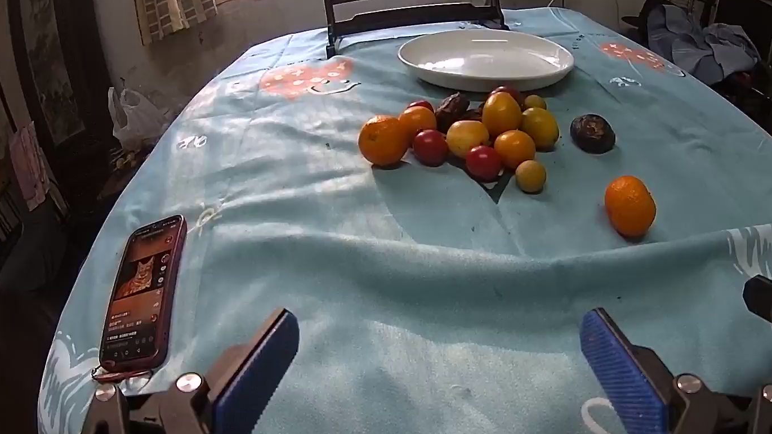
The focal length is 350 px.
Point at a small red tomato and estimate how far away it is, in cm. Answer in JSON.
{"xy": [430, 144], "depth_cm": 30.1}
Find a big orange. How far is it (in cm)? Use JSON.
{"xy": [630, 206], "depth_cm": 21.6}
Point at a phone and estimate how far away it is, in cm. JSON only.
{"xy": [155, 244], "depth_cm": 24.1}
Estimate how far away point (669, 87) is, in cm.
42.8
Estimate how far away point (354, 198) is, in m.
0.280
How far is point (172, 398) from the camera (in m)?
0.054
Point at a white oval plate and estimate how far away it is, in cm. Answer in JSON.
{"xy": [480, 61], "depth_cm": 50.0}
